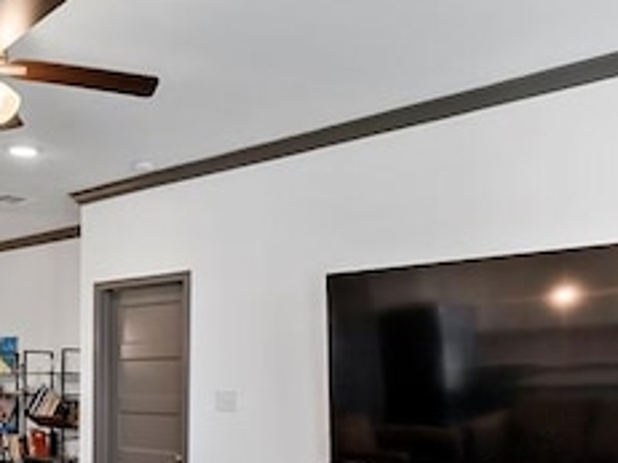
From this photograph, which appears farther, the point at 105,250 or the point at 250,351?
the point at 105,250

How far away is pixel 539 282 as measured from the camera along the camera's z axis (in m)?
3.65

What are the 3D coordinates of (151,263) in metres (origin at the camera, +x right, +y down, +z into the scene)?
(-1.00, 0.21, 5.31)

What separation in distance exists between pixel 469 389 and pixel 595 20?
1.52 m

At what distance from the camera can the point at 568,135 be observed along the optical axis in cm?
382

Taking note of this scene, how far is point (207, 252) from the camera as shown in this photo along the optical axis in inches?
198

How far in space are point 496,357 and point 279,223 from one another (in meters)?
1.50

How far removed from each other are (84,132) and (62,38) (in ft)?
3.94

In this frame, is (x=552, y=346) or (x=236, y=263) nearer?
(x=552, y=346)

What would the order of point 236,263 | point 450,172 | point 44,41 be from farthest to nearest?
point 236,263 > point 450,172 > point 44,41

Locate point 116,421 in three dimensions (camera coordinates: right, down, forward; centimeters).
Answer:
(-128, 126, 545)

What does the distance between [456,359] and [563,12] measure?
145 centimetres

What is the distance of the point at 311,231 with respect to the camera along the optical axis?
4.58 meters

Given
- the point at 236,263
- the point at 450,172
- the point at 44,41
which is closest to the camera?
the point at 44,41

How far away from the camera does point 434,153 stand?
4.19 m

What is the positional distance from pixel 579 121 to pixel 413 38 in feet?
2.73

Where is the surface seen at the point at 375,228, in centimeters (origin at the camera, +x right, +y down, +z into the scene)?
(31, 1, 434)

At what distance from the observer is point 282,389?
4.56 m

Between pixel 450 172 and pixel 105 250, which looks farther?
pixel 105 250

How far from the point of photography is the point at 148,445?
5246 mm

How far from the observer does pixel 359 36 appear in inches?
135

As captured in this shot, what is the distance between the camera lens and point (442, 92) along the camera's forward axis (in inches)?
160

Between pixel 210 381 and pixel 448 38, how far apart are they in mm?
2386
